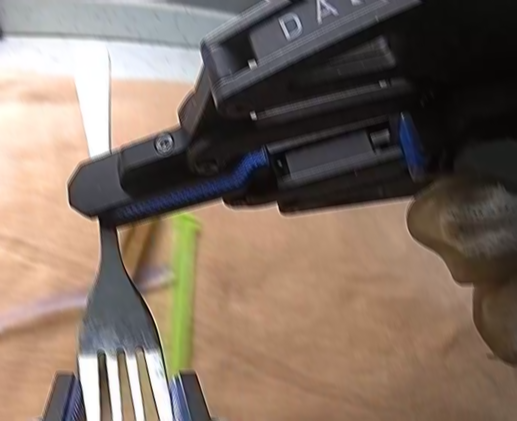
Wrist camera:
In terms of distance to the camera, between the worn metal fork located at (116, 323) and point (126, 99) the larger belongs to point (126, 99).
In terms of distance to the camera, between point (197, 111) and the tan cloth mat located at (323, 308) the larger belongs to the tan cloth mat located at (323, 308).
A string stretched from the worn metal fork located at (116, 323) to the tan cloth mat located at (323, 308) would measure 16.2 cm.
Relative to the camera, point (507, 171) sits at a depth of 9.7 cm.
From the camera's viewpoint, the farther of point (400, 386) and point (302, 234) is point (302, 234).
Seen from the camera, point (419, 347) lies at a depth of 28.0 cm.
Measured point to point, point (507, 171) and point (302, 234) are 20.9 cm apart.
